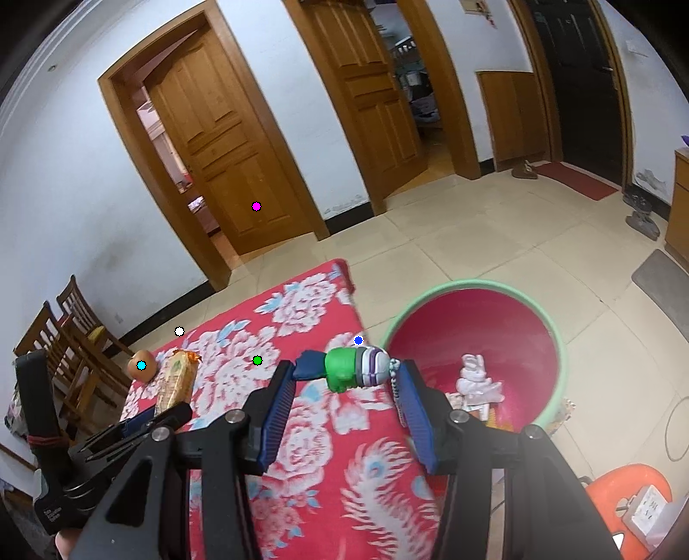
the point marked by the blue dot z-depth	12.8 inches
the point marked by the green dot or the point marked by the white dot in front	the point marked by the green dot
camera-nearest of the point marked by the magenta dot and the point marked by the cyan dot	the point marked by the cyan dot
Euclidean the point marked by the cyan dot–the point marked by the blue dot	17.5 inches
